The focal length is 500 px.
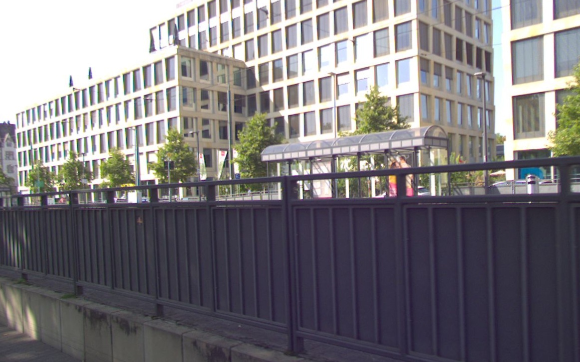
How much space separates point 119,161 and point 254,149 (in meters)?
25.8

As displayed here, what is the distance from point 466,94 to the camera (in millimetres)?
59399

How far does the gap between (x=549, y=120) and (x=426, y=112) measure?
2136 centimetres

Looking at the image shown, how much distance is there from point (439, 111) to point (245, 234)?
4260 centimetres

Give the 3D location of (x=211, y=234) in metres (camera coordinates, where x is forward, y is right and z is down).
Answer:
(18.45, -2.87, 1.91)

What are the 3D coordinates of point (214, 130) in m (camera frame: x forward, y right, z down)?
(66.52, -9.83, -6.46)

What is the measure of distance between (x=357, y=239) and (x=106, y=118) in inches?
2722

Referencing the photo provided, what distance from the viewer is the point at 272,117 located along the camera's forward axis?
6635 centimetres

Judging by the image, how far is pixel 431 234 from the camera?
45.4ft

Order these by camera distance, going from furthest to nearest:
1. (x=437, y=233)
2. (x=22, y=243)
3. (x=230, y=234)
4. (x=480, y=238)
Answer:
1. (x=230, y=234)
2. (x=437, y=233)
3. (x=480, y=238)
4. (x=22, y=243)

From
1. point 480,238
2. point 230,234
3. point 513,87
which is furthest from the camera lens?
point 513,87

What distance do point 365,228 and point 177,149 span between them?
128ft

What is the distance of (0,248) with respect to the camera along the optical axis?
605 cm

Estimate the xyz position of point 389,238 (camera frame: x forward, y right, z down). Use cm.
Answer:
(1379, 282, 157)

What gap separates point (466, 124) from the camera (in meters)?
59.1

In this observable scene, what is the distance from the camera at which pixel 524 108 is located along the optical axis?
1310 inches

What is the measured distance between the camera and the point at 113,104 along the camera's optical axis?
74157 mm

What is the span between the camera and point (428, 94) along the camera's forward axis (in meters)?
52.6

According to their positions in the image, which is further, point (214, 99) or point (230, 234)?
point (214, 99)

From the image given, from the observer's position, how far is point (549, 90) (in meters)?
32.1

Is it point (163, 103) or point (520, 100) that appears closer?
point (520, 100)

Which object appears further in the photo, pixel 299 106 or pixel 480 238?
pixel 299 106

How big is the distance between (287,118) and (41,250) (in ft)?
197
